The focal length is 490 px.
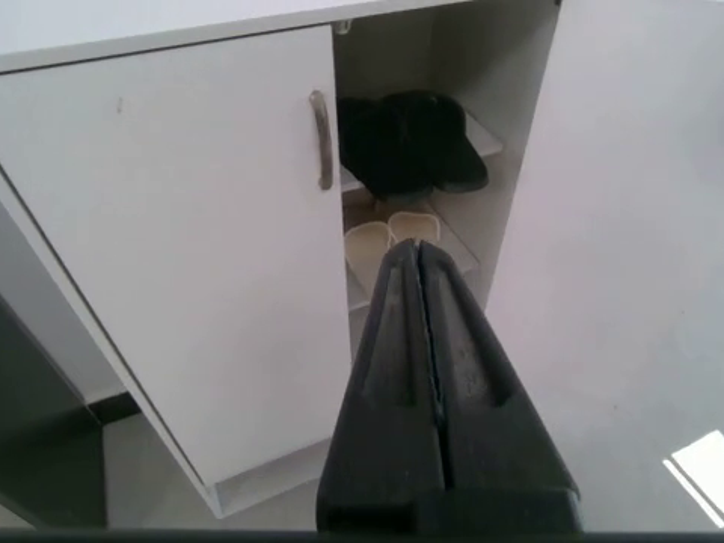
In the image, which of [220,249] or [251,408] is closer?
[220,249]

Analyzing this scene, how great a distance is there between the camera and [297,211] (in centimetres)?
50.4

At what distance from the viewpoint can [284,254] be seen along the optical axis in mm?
531

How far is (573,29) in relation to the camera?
0.485m

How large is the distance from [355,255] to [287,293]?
0.669 ft

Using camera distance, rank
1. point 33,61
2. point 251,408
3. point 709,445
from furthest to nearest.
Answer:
point 709,445 > point 251,408 > point 33,61

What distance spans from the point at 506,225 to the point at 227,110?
387 mm

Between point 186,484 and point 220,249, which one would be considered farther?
point 186,484

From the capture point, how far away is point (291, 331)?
2.001ft

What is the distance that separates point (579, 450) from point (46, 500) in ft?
2.894

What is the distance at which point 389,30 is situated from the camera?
68.6 cm

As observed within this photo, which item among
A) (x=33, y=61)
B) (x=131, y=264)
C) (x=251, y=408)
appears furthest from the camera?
(x=251, y=408)

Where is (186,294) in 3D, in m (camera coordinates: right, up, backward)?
(-0.182, -0.024, -0.513)

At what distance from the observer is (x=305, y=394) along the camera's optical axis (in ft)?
2.308

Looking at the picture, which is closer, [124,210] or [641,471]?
[124,210]

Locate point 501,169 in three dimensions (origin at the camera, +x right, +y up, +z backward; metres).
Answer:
(0.178, 0.130, -0.622)

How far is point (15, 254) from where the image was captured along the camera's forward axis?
687mm

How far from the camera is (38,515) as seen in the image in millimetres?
643

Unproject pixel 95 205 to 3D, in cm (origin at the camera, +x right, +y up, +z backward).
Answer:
(-22.4, 5.5, -42.0)

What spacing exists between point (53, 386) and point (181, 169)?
585 millimetres

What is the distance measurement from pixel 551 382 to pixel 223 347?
0.566 m

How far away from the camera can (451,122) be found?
0.599 metres

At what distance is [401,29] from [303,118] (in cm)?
33.8
